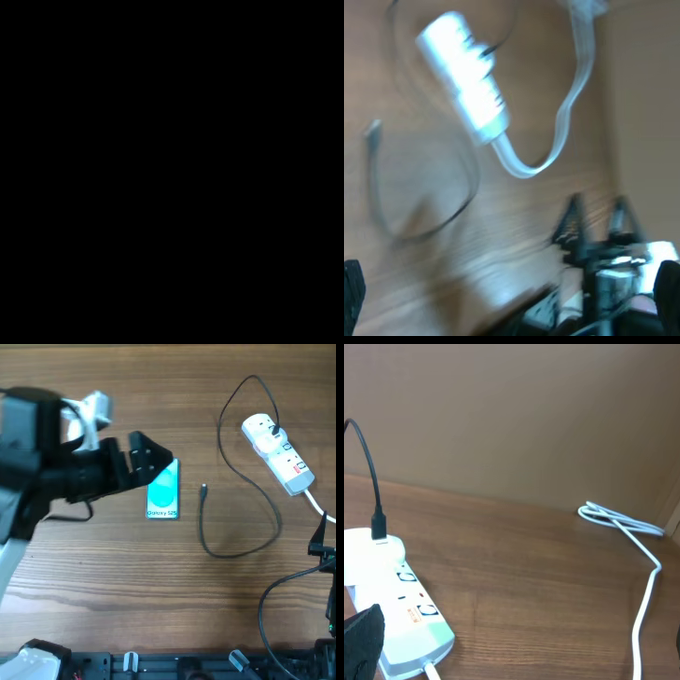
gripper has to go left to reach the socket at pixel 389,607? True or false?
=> True.
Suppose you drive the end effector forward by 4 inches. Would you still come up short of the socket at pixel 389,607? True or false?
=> True.
